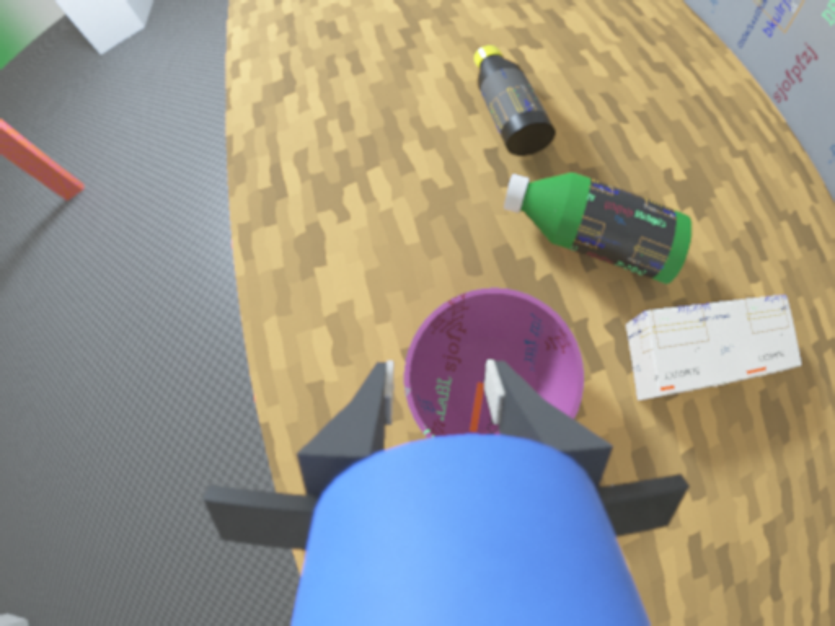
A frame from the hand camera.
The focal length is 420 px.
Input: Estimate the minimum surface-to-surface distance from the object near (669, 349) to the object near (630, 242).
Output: approx. 2.4 cm
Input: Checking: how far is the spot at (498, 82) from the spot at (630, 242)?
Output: approx. 19.3 cm
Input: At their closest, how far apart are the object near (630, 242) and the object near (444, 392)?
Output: approx. 6.0 cm
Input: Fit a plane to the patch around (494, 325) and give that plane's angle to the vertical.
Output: approx. 42 degrees
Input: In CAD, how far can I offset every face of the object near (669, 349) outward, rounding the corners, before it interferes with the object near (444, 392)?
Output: approx. 6.0 cm
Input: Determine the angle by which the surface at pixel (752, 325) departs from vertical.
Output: approx. 90 degrees
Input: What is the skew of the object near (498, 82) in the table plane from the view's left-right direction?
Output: approx. 77 degrees
